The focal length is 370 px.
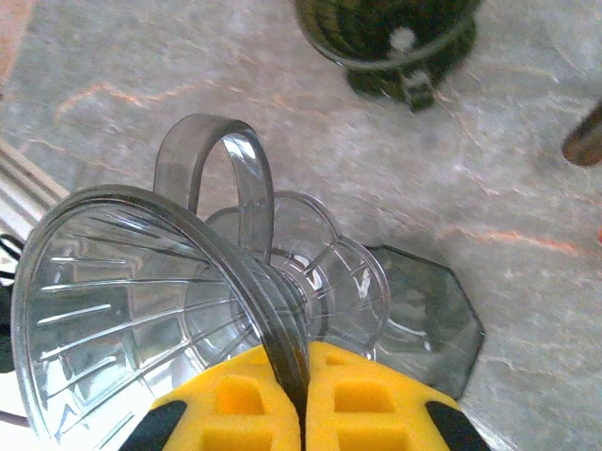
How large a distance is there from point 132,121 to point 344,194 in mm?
227

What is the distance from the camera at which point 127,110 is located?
0.36m

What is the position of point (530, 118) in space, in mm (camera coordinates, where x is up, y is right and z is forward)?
(68, 147, 238)

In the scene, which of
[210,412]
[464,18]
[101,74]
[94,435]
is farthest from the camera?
[101,74]

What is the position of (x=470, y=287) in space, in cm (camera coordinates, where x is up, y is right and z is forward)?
(-4.5, 11.4, 25.1)

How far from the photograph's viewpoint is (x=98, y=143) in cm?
37.4

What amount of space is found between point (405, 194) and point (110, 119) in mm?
300

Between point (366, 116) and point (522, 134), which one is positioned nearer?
point (522, 134)

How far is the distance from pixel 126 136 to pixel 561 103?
14.28 inches

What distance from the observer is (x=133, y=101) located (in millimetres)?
357

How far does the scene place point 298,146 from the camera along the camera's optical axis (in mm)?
296

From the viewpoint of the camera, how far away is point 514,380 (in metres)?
0.24

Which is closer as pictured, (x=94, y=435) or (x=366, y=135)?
(x=94, y=435)

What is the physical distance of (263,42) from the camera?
30.6 centimetres

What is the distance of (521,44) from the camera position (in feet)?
0.78

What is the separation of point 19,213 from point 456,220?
46.5cm

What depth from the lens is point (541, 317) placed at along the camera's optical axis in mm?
236

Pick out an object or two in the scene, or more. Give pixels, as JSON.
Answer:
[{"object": "clear dripper", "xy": [142, 301]}]
